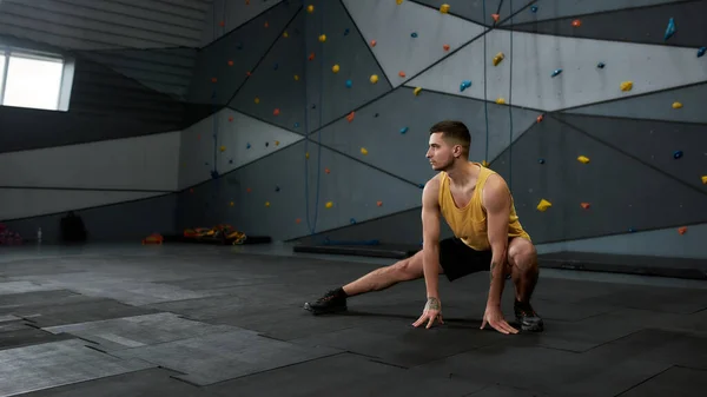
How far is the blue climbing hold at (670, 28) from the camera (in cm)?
569.1
